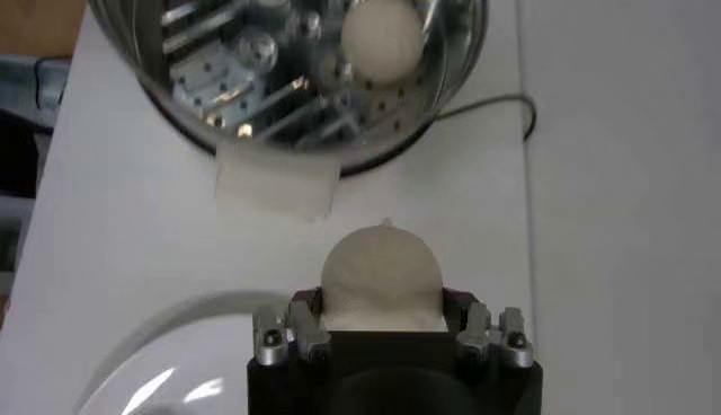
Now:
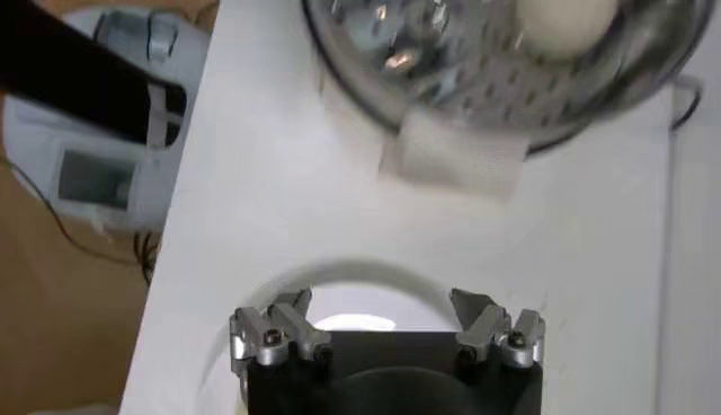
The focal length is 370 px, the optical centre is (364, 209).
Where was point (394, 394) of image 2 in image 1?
on the gripper
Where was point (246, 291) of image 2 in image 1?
[113, 340]
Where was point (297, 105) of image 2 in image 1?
[163, 145]
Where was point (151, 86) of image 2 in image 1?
[38, 136]
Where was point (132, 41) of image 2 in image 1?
[18, 89]
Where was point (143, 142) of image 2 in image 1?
[32, 195]
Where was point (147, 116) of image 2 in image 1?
[35, 169]
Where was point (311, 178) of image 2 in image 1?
[181, 216]
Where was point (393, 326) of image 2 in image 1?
hidden
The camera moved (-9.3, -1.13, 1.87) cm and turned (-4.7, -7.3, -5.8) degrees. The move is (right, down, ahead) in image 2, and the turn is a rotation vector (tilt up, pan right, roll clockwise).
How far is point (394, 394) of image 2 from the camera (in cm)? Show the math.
In image 1: it moves with the camera, so can't triangulate
Depth ≈ 12.5 cm
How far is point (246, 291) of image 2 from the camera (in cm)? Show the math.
In image 1: (113, 340)
Lens distortion: small
Without the rotation = (113, 340) rotated by (4.7, 7.3, 5.8) degrees = (172, 277)
Shift in x = 172 - 246 = -74 px
Pixels from centre = 172 - 364 = -192 px
Depth = (focal length · move right - pixels from centre · move ahead) / shift = (370 · (-9.3) - (-192) · 1.87) / (-74) = (-3441 - (-359.04)) / (-74) = -3081.96 / (-74) = 41.6 cm
